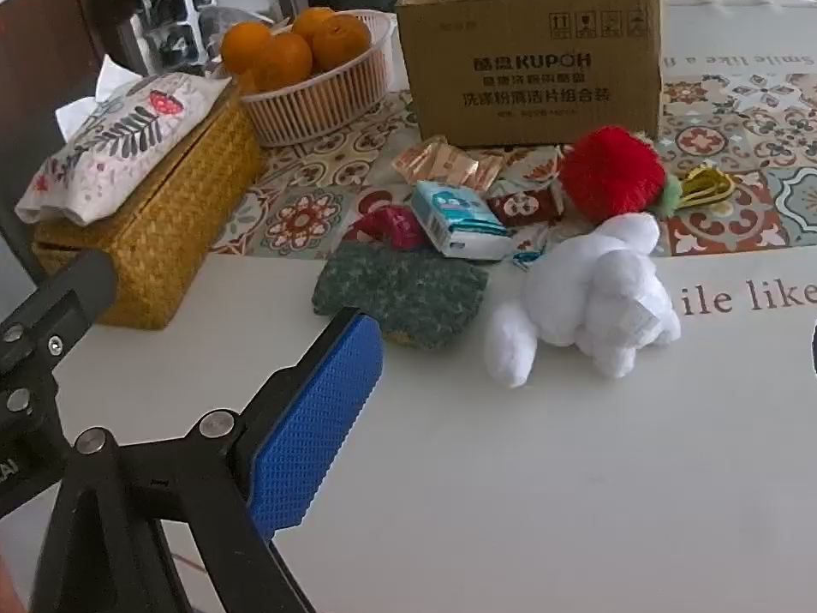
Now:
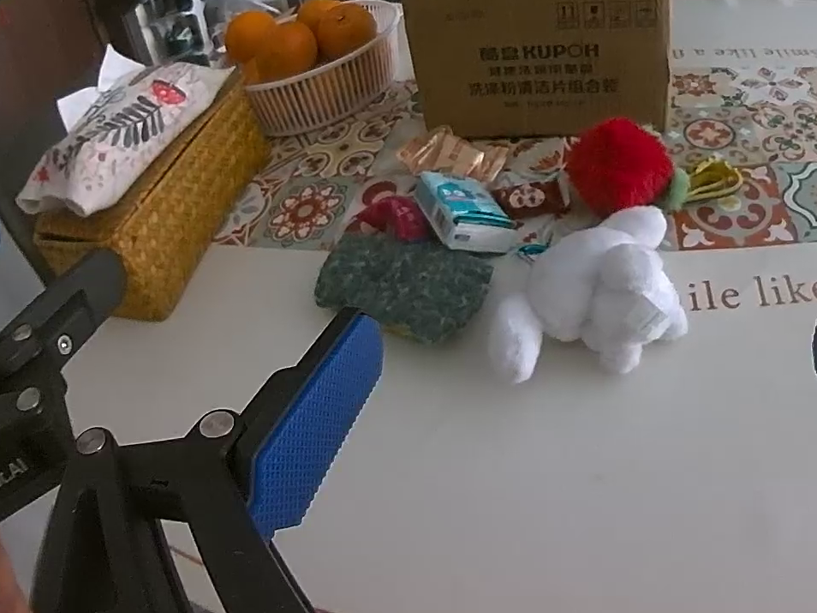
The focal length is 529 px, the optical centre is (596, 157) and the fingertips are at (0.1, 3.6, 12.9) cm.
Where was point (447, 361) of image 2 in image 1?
[444, 366]
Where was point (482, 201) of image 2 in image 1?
[477, 210]
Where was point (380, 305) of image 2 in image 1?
[377, 312]
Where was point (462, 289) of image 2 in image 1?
[458, 296]
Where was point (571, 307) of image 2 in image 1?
[566, 313]
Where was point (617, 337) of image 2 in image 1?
[610, 341]
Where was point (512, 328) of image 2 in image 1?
[507, 334]
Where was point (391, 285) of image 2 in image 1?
[388, 293]
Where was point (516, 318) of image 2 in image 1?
[512, 324]
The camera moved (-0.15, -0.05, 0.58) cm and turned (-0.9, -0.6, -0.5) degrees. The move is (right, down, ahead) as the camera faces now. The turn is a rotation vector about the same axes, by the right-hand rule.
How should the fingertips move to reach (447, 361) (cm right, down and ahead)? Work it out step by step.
Same point in image 1: (444, 366)
Lens distortion: too large to triangulate
Depth ≈ 30.3 cm
Right of the camera ≈ -9.3 cm
Down from the camera ≈ 12.7 cm
From the fingertips = (right, down, depth) - fingertips = (-9.3, 12.7, 30.3) - (0.1, 3.6, 12.9) = (-9.4, 9.1, 17.4) cm
Between the fingers? no
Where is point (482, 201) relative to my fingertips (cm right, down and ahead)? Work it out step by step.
Same point in image 1: (477, 210)
Lens distortion: small
Without the rotation = (477, 210) rotated by (0.9, 0.6, 0.5) degrees = (483, 200)
Parallax in x = 483 - 482 = 1 px, too small to triangulate
Depth ≈ 37.9 cm
Right of the camera = (x - centre x) · depth / focal length = (482 - 596) · 37.9 / 529 = -8.2 cm
Down from the camera = (y - centre y) · depth / focal length = (201 - 157) · 37.9 / 529 = 3.2 cm
From the fingertips = (right, down, depth) - fingertips = (-8.2, 3.2, 37.9) - (0.1, 3.6, 12.9) = (-8.3, -0.4, 25.0) cm
Between the fingers? no
